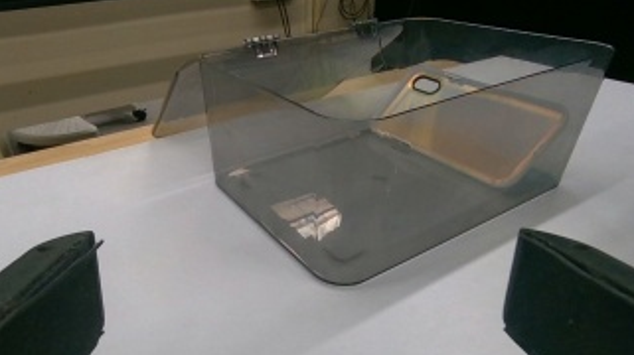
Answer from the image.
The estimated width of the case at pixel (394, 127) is 10.0 inches.
